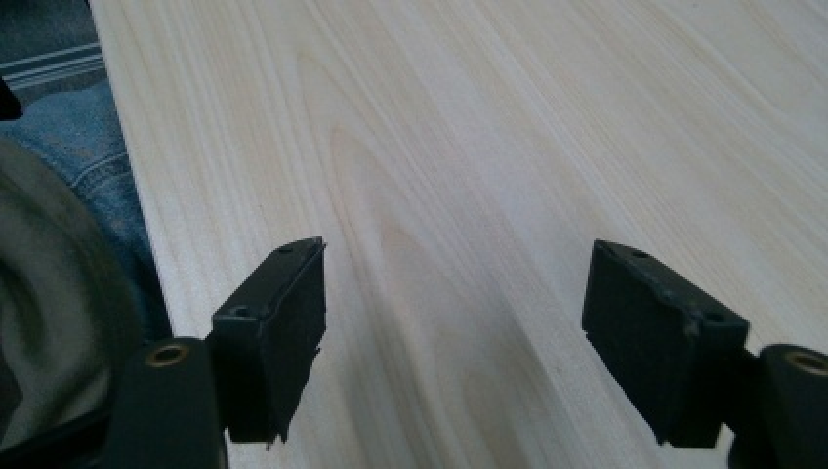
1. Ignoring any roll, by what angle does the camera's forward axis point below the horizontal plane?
Roughly 65 deg.
